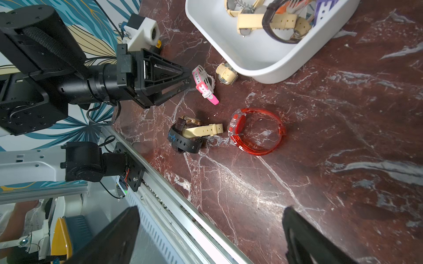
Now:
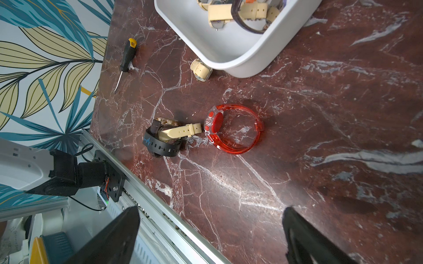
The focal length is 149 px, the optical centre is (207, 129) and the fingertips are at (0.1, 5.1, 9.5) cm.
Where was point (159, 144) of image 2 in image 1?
[184, 141]
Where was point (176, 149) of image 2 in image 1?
[198, 147]
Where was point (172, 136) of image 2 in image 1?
[197, 134]
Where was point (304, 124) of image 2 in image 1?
[327, 131]
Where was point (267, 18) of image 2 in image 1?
[296, 28]
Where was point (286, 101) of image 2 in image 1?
[310, 109]
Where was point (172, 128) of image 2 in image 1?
[197, 127]
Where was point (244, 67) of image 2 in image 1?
[272, 75]
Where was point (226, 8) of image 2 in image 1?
[256, 18]
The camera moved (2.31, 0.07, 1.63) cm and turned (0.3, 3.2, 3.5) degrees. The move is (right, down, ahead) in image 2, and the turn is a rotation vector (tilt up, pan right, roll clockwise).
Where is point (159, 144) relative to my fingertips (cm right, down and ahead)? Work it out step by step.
In image 1: (184, 141)
Lens distortion: small
Corrected for the turn = (184, 141) rotated by (-0.3, -3.2, -3.5) degrees = (176, 144)
Parallax in x = 176 − 159 = 17 px
Pixels from centre = 176 − 207 = -31 px
Depth = (focal length × move right − pixels from centre × move ahead) / parallax = (149 × 2.31 − (-31) × 1.63) / 17 = (344.19 − (-50.53)) / 17 = 394.72 / 17 = 23.2 cm
Right of the camera = (x − centre x) × depth / focal length = (159 − 207) × 23.2 / 149 = -7.5 cm
Down from the camera = (y − centre y) × depth / focal length = (144 − 129) × 23.2 / 149 = 2.3 cm
From the fingertips = (right, down, depth) − fingertips = (-7.5, 2.3, 23.2) − (0.1, 5.1, 9.5) = (-7.6, -2.8, 13.7) cm
Between the fingers? no
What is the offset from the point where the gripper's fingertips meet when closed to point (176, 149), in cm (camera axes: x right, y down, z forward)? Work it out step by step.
In image 1: (198, 147)
Lens distortion: small
Corrected for the turn = (198, 147) rotated by (-0.3, -3.2, -3.5) degrees = (191, 149)
Parallax in x = 191 − 176 = 15 px
Pixels from centre = 191 − 207 = -16 px
Depth = (focal length × move right − pixels from centre × move ahead) / parallax = (149 × 2.31 − (-16) × 1.63) / 15 = (344.19 − (-26.08)) / 15 = 370.27 / 15 = 24.7 cm
Right of the camera ≈ -5.2 cm
Down from the camera ≈ 3.1 cm
From the fingertips = (right, down, depth) − fingertips = (-5.2, 3.1, 24.7) − (0.1, 5.1, 9.5) = (-5.3, -2.0, 15.2) cm
Between the fingers? no
